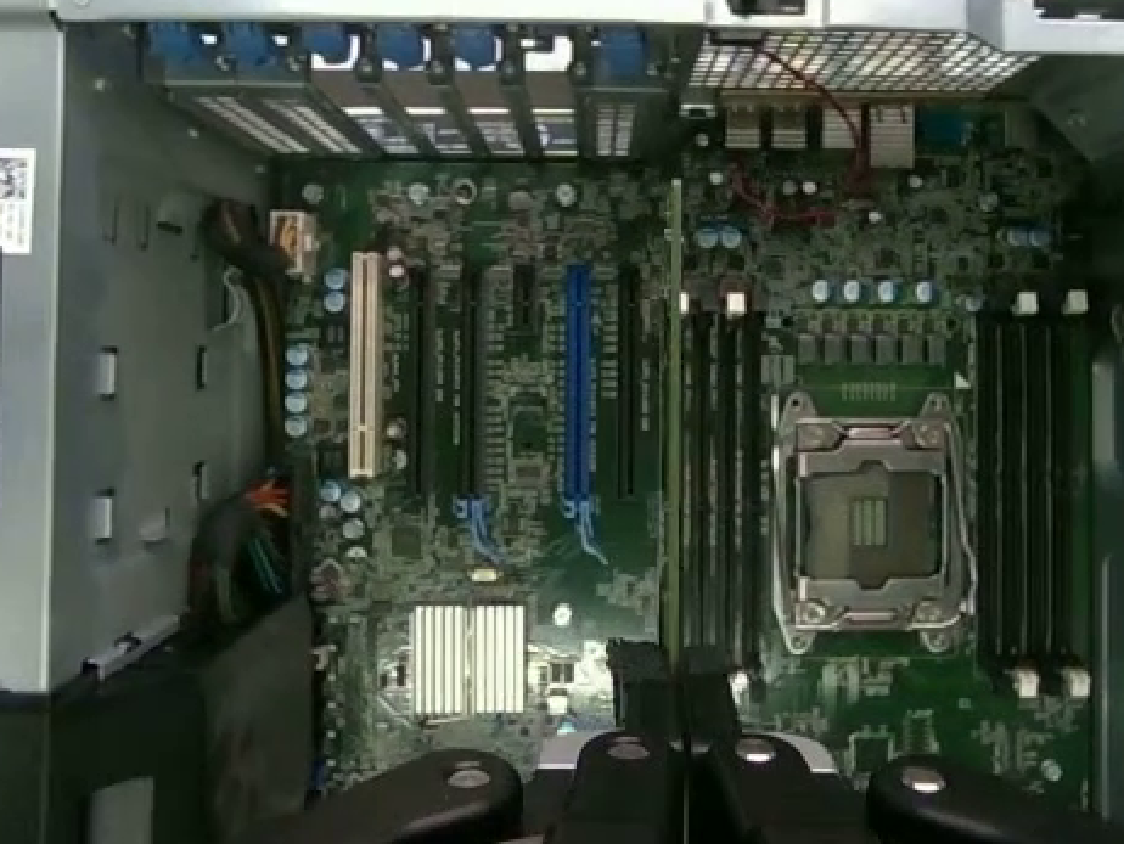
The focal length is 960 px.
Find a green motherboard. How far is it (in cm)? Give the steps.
Location: (585, 387)
Edge pixels: (321, 480), (1080, 456)
Size in the image = √((1080 - 321)² + (480 - 456)²) = 759 px
Actual size ≈ 30.2 cm
Depth = focal length × actual size / size in the image = 960 × 30.2 / 759 = 38.2 cm
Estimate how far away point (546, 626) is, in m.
0.38
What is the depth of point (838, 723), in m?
0.38
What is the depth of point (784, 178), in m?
0.39
